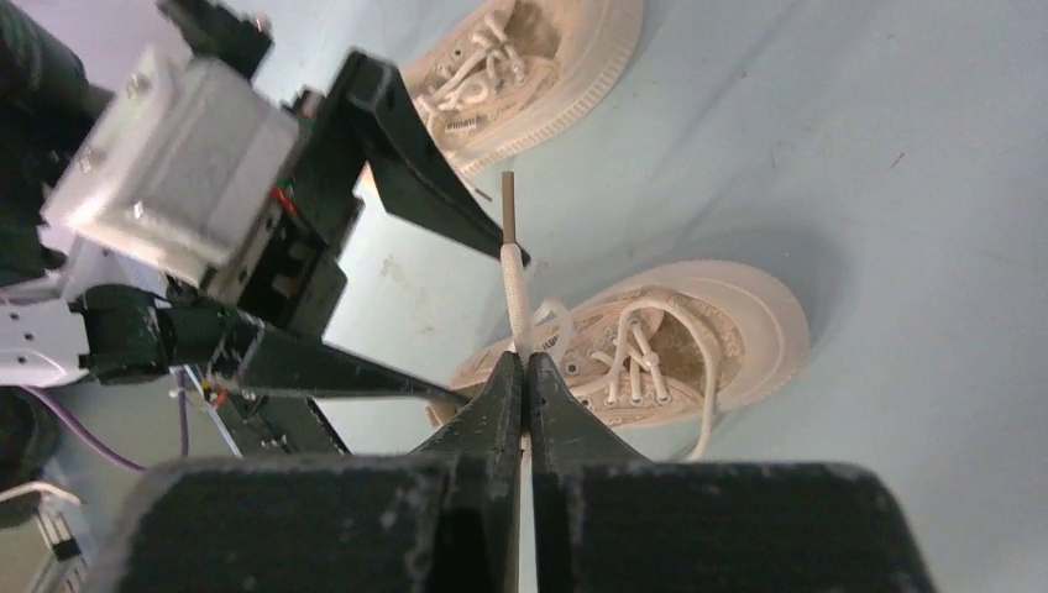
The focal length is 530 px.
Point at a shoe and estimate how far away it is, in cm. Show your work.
Location: (703, 315)
Opposite edges: (627, 279), (737, 407)
Span in pixels = √((737 - 627)² + (407 - 279)²) = 169 px
Physical span ≈ 10.0 cm
Distance = focal length × physical span / span in pixels = 530 × 10.0 / 169 = 31.4 cm
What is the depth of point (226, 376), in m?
0.161
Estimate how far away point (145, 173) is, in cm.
11.2
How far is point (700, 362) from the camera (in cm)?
32.2
